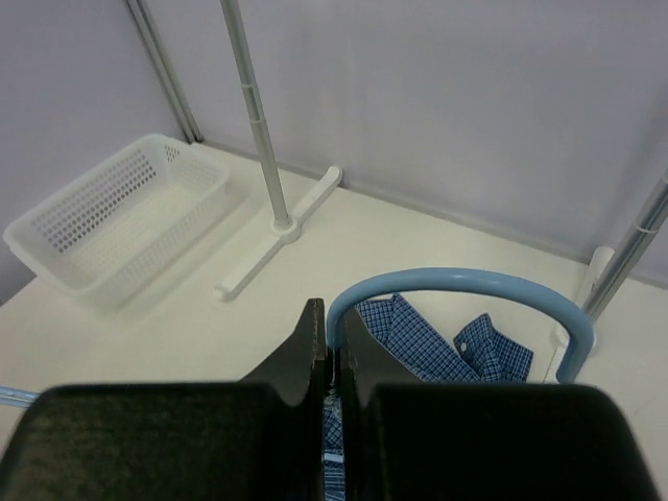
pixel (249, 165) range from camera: 93 centimetres.
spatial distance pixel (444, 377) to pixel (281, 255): 36 centimetres.
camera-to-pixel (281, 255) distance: 75 centimetres.
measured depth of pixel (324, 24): 63 centimetres.
